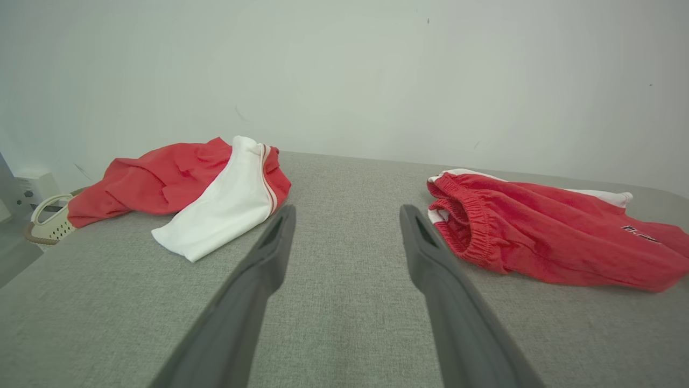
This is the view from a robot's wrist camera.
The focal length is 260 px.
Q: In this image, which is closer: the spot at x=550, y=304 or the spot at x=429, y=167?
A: the spot at x=550, y=304
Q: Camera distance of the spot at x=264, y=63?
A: ~54.6 cm
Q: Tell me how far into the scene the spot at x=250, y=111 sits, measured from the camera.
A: ~58.8 cm
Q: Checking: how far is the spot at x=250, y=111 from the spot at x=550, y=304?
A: ~59.8 cm
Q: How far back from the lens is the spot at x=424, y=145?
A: ~62.0 cm
